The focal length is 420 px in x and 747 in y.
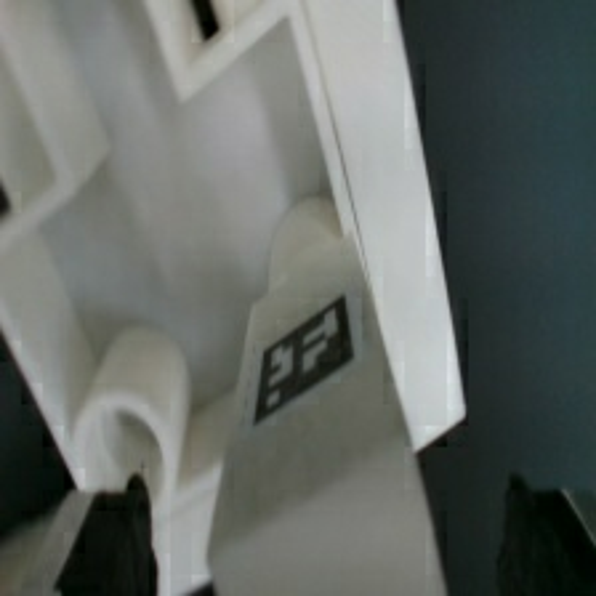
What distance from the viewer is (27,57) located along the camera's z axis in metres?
0.110

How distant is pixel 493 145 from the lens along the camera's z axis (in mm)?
147

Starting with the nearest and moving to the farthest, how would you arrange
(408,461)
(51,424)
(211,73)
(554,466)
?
1. (408,461)
2. (211,73)
3. (51,424)
4. (554,466)

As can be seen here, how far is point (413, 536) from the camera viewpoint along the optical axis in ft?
0.211

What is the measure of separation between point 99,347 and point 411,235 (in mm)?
114

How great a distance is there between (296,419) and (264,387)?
0.59 inches

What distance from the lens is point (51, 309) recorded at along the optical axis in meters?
0.142

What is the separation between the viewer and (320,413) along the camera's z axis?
0.074m

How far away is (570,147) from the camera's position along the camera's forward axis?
148 millimetres

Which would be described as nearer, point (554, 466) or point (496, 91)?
point (496, 91)

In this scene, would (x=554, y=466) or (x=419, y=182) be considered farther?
(x=554, y=466)

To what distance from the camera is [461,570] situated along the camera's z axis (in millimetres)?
196

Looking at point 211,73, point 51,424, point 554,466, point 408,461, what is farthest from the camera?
point 554,466

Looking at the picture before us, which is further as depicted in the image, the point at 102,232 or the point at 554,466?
the point at 554,466

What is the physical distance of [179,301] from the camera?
15.5 centimetres

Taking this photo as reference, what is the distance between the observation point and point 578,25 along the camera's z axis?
0.138 metres

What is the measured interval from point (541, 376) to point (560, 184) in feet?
0.150

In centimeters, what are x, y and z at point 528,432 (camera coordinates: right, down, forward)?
(9.5, 3.3, 17.8)

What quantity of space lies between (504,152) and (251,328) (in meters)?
0.097

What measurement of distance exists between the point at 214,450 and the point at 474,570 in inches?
5.03

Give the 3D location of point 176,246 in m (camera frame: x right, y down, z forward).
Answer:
(-0.045, -0.009, 0.149)

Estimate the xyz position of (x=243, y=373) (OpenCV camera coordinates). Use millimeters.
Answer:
(-14, 11, 98)

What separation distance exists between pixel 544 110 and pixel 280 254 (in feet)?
0.311
